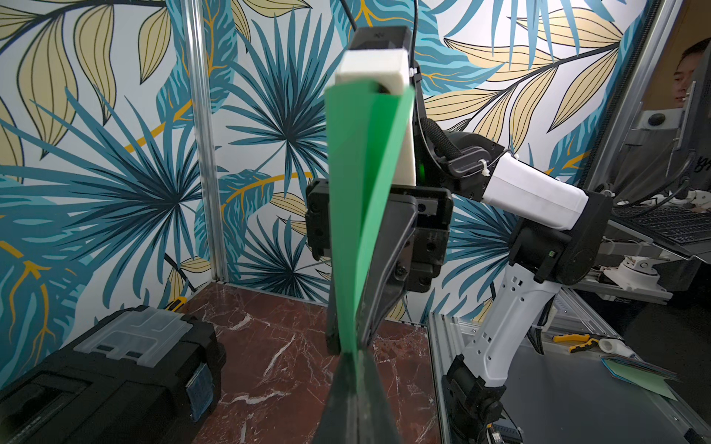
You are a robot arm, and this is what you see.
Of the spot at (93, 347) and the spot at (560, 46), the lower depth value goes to the spot at (93, 347).
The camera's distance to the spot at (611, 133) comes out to 54.2 cm.
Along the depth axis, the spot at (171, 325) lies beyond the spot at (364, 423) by 36.0 cm.
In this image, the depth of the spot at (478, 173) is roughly 24.5 cm.
